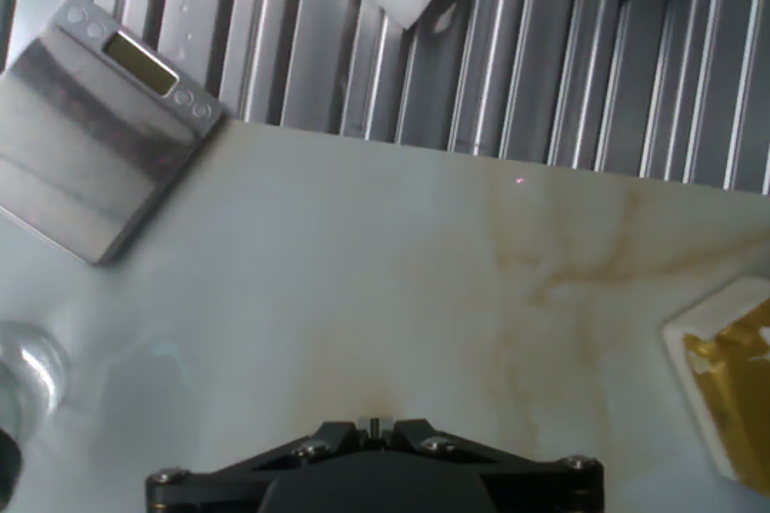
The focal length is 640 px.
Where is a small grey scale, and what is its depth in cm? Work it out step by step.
Position in the image: (76, 140)
Edge pixels: (15, 219), (148, 47)
Apparent size = √((148 − 15)² + (219 − 47)²) = 217 px
Real size ≈ 12.4 cm
Distance = focal length × real size ÷ apparent size = 640 × 12.4 ÷ 217 = 36.6 cm
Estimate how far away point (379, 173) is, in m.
0.435
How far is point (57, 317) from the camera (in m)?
0.384
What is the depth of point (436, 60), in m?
0.446
